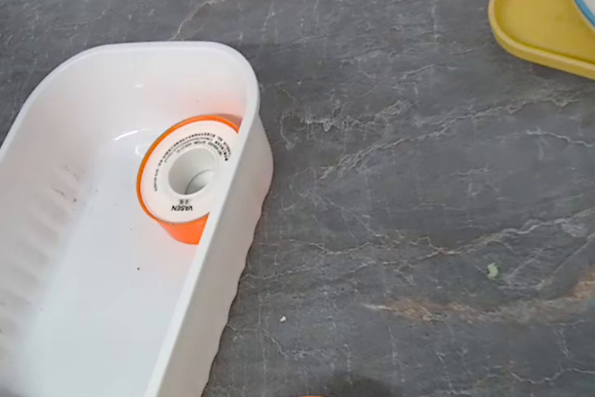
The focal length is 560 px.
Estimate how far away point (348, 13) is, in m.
0.374
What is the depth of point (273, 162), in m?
0.343
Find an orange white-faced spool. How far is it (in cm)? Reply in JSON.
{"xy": [183, 172], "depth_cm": 33.4}
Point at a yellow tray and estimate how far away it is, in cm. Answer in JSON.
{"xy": [541, 31], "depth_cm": 30.3}
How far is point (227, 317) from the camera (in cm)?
29.7
